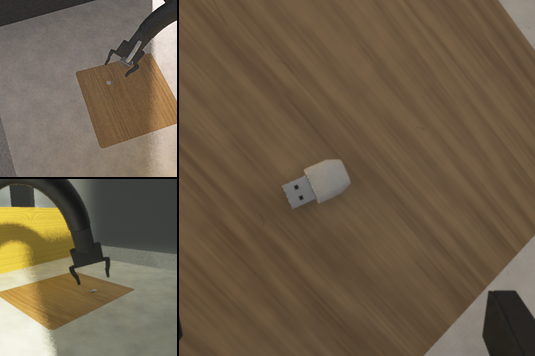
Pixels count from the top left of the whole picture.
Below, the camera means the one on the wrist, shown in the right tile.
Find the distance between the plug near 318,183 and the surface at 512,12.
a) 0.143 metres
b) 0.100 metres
a) 0.143 metres
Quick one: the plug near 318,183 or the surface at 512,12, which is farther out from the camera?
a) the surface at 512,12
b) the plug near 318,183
a) the surface at 512,12
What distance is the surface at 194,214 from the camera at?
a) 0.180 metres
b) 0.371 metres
a) 0.180 metres
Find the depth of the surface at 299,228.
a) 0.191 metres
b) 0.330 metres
a) 0.191 metres
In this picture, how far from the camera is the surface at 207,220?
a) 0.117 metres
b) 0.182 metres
b) 0.182 metres
